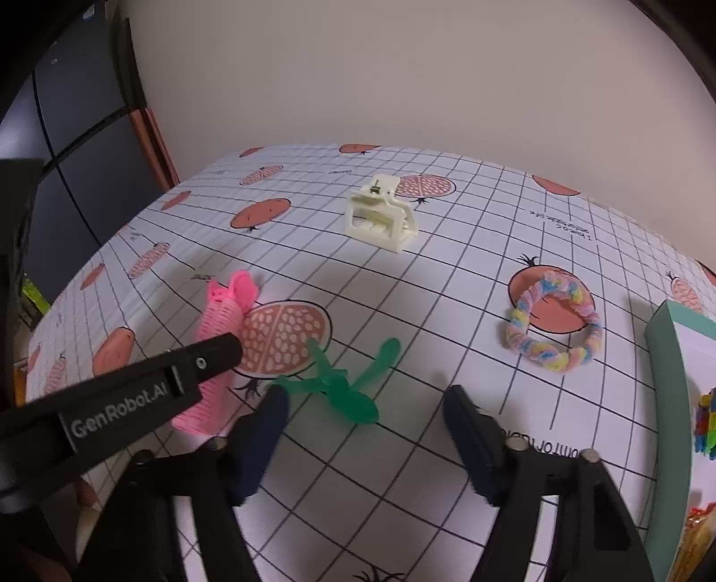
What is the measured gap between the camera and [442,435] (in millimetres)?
114

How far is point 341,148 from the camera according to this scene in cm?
38.3

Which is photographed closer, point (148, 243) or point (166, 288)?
point (166, 288)

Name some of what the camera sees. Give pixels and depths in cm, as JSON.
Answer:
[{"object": "green clip", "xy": [344, 385], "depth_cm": 12.9}]

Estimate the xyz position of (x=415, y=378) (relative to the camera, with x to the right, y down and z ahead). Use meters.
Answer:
(0.027, 0.031, 0.135)

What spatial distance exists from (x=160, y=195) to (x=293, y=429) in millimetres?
1539

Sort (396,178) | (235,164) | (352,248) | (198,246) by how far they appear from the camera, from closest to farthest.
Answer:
1. (396,178)
2. (352,248)
3. (198,246)
4. (235,164)

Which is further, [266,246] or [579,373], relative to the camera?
[266,246]

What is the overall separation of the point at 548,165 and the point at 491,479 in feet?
1.261

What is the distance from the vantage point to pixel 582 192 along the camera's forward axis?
25.1 cm

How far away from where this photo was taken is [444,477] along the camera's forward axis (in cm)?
10.1

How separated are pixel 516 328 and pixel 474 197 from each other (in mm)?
169

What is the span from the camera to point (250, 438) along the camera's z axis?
74 millimetres

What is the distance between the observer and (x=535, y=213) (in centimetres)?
21.6

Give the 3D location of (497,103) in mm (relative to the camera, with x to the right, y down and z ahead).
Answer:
(182, -287, 255)

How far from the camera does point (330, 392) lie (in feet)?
0.417

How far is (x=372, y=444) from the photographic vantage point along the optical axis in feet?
0.381

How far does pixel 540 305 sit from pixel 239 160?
59.4 cm
